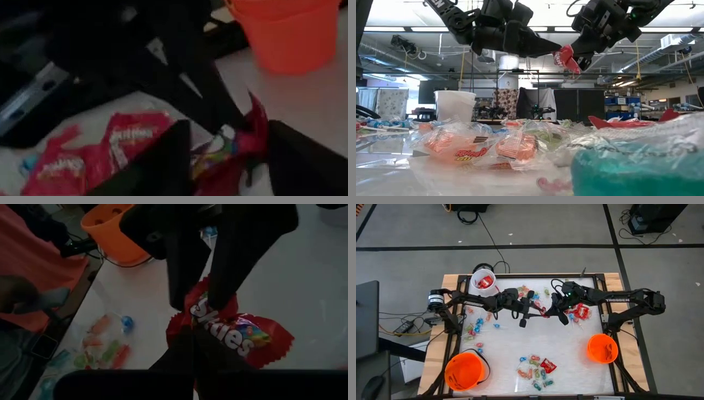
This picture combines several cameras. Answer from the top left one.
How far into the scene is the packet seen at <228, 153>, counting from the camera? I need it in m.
0.110m
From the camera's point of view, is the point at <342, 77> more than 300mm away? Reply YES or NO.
YES
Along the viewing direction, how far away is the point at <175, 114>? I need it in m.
0.429m
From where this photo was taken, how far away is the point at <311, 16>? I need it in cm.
36.6cm
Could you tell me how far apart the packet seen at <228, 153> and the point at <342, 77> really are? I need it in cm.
33.8cm
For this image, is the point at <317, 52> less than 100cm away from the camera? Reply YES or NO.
YES
